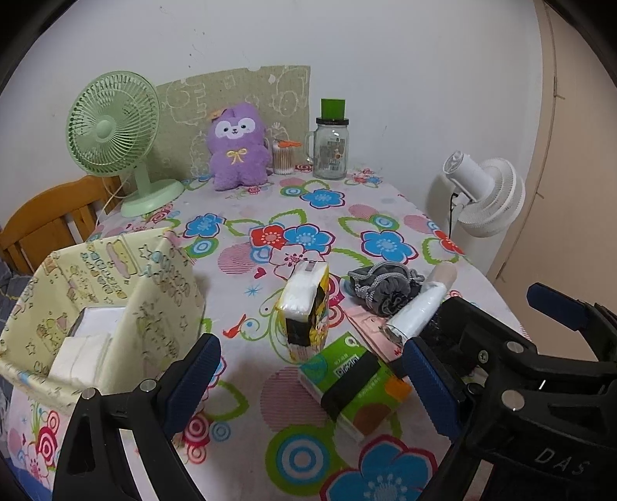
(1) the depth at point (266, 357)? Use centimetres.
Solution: 18.7
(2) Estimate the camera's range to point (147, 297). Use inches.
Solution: 4.8
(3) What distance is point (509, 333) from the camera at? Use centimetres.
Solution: 6.0
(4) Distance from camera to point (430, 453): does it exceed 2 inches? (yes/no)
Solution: yes
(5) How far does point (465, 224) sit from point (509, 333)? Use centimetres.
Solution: 71.8
